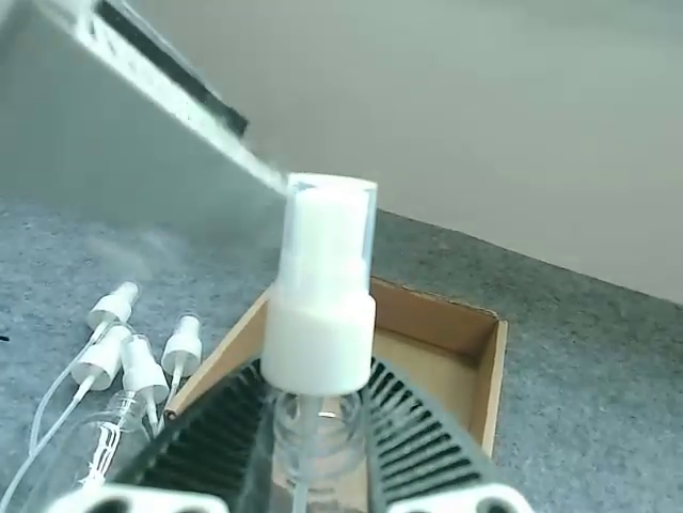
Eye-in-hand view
Depth estimate for the point at <164, 296>, please. [cm] Leave out the unit.
36
which one closer to camera, the point at <528, 239> or the point at <342, 247>?
point at <342, 247>
How far does the camera sit from the point at <450, 25> in cm? Leave out the unit.
40
Distance from the point at <393, 430> to the point at <528, 239> in cm? Leave out the unit.
40
Which is nearer to us in this shot, the point at <368, 399> or the point at <539, 250>?
point at <368, 399>
For this image, determine the depth of the point at <393, 430>. [cm] Leave out the unit.
10
